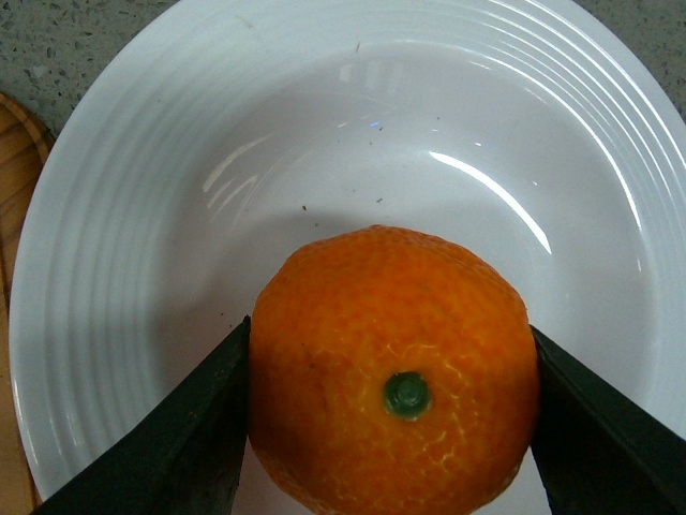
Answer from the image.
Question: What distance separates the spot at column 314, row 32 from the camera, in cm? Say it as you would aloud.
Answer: Twelve centimetres.

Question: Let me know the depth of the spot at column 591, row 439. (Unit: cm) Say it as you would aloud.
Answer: Seven centimetres.

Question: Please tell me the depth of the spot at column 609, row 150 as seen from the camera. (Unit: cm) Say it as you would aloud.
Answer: Fourteen centimetres.

